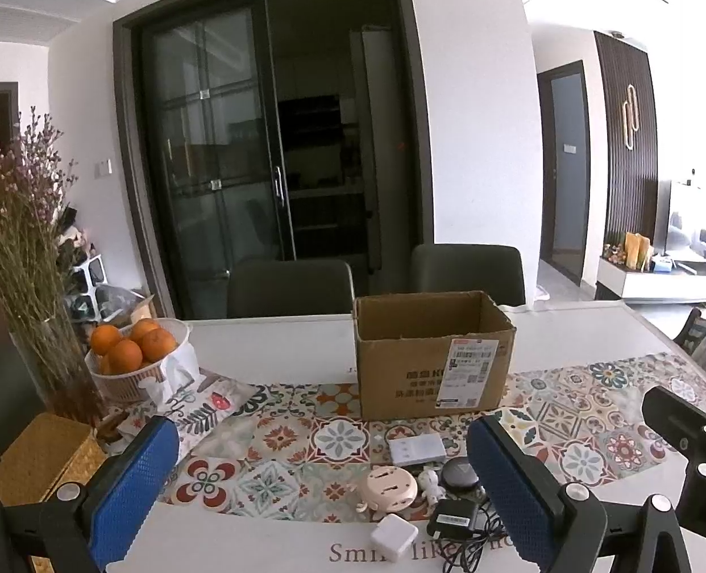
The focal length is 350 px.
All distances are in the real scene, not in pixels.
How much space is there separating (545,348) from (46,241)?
96.9cm

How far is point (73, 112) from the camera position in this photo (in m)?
1.37

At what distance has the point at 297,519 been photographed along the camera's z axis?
14.14 inches

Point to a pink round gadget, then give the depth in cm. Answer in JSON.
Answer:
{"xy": [390, 488], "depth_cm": 36.5}

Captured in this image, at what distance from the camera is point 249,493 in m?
0.40

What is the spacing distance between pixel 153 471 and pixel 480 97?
1.79m

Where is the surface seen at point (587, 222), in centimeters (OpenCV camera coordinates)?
(213.8, -63.0, 262.9)

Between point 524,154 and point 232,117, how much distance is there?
1473mm

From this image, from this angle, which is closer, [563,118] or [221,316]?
[221,316]

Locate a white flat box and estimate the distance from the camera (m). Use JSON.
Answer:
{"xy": [415, 451], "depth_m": 0.440}

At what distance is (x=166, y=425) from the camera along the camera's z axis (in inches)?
3.80

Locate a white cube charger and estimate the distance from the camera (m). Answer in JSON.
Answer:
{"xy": [394, 537], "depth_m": 0.304}

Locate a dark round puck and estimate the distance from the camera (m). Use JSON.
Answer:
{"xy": [460, 473], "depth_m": 0.384}

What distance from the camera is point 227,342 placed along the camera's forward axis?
2.617ft

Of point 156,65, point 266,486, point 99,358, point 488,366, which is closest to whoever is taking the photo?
point 266,486

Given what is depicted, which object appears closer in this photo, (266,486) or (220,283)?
(266,486)

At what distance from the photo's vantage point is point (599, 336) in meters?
0.70

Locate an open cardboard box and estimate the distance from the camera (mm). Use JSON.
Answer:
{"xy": [431, 357], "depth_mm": 479}

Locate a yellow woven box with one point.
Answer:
(36, 471)

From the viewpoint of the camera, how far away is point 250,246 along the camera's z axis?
1835mm

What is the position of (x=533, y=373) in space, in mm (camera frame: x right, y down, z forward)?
(358, 161, 607)

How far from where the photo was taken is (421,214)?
165.9 centimetres

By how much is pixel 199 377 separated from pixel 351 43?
5.864 ft
